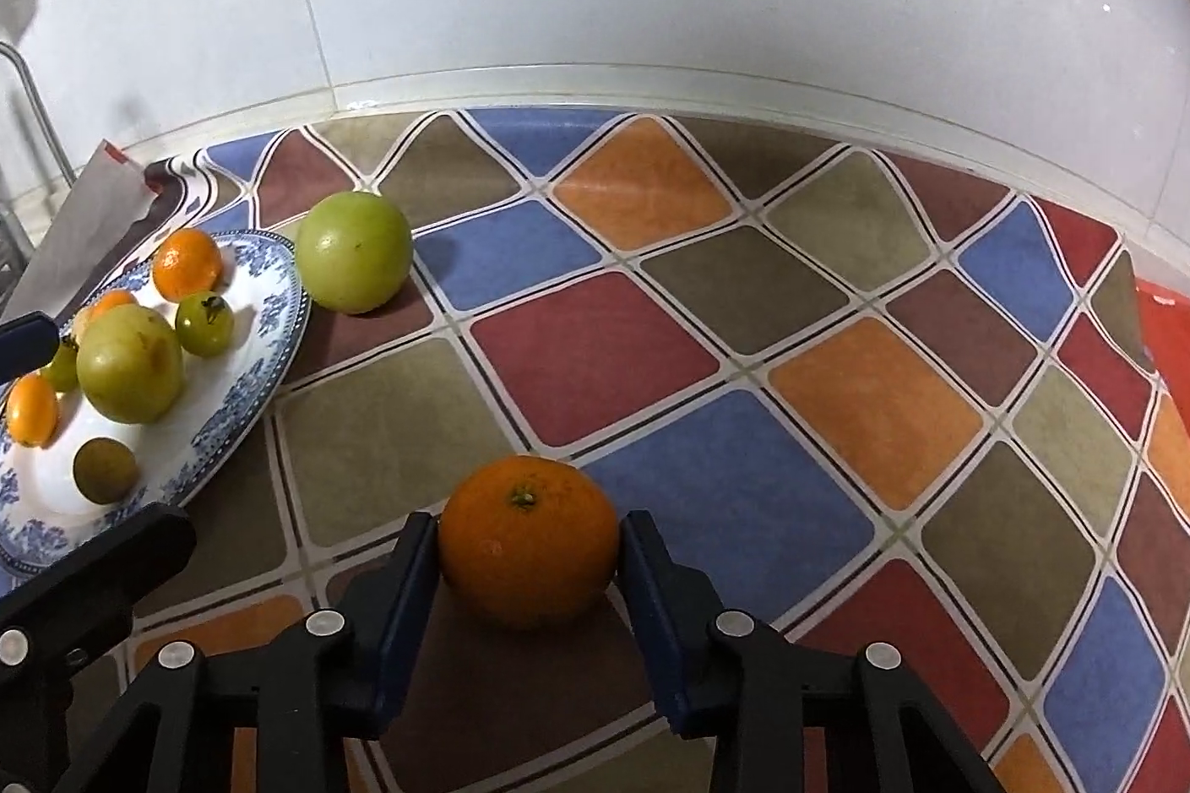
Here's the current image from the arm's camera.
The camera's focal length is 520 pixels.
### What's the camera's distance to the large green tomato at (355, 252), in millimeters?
184 mm

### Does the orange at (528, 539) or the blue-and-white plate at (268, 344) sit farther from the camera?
The blue-and-white plate

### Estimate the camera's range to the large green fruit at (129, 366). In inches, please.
6 in

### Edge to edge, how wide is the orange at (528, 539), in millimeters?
38 mm

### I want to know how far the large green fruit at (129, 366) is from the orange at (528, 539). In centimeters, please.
16 cm

